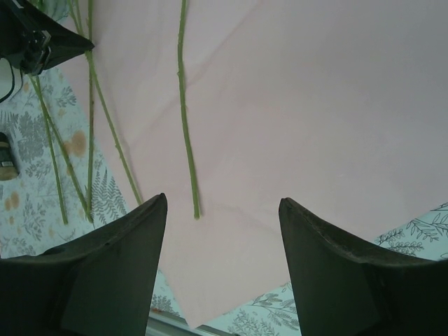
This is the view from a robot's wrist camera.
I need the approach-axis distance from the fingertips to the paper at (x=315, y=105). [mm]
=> approximately 138 millimetres
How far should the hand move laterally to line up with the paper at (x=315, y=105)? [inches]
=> right: 3.5 inches
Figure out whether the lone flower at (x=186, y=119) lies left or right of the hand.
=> left
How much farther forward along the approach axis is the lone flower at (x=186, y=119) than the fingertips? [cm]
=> approximately 19.0 centimetres
